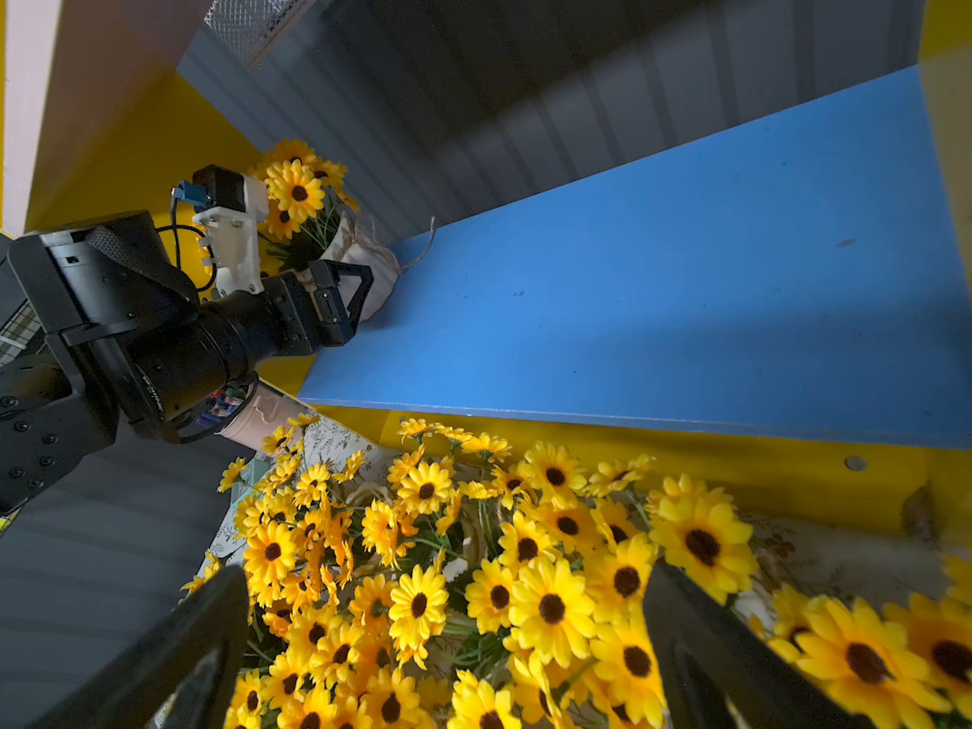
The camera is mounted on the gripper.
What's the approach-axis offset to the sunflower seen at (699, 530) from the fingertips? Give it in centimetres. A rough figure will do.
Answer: 6 cm.
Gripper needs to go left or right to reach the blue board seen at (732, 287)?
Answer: Right.
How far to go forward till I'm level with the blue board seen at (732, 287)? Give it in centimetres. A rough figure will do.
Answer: 15 cm.
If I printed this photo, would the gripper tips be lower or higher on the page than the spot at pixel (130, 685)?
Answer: Higher.
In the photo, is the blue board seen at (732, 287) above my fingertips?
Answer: Yes.
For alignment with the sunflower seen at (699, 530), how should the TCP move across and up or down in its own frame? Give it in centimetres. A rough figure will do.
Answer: 10 cm to the right; 5 cm down.
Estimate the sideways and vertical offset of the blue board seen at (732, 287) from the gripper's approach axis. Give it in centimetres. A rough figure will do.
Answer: 15 cm to the right; 2 cm up.
